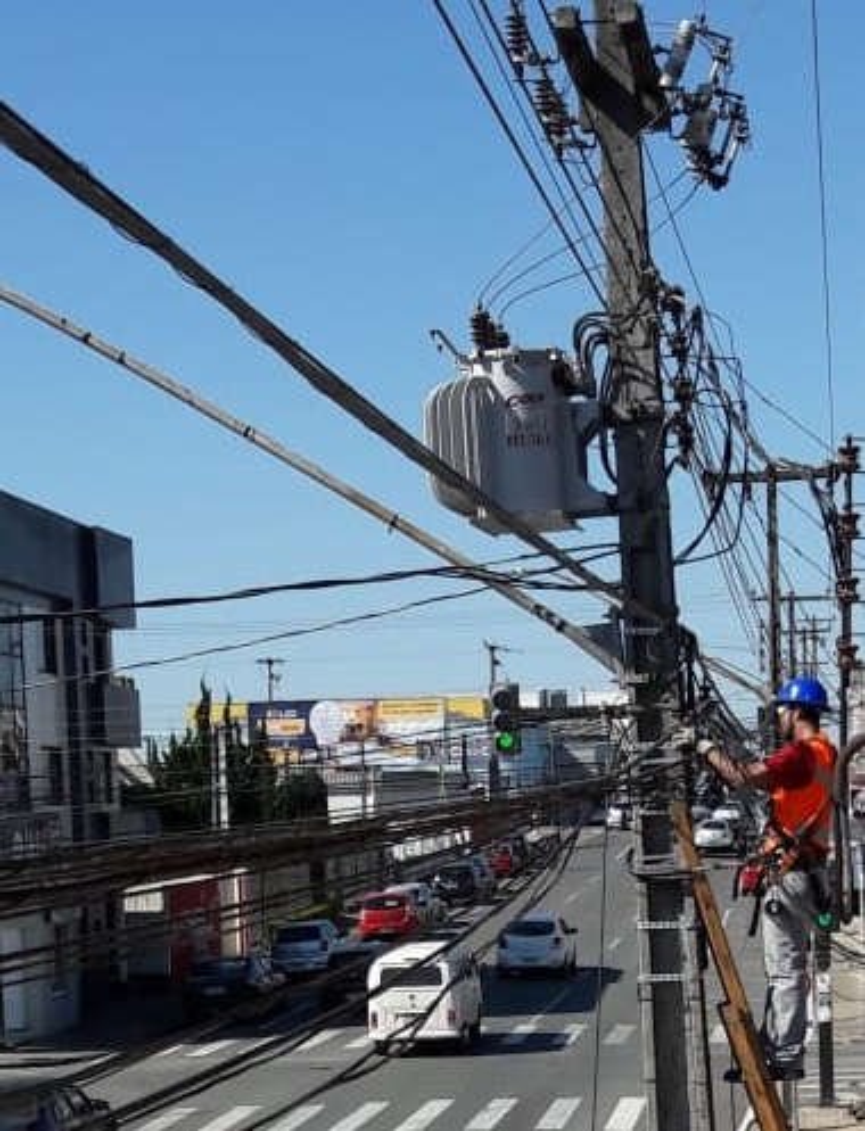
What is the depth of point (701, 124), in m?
14.461
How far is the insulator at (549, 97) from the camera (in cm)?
1346.1
